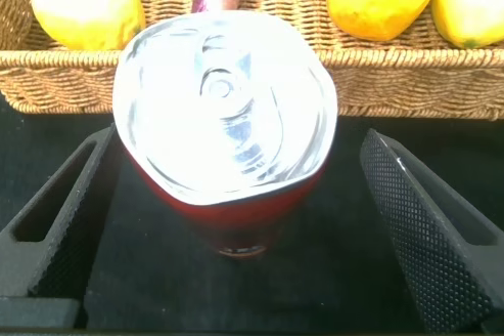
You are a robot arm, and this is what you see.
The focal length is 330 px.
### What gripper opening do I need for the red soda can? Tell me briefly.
About 5.5 cm, judging by the image.

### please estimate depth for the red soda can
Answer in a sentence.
It's roughly 8.1 cm from the lens.

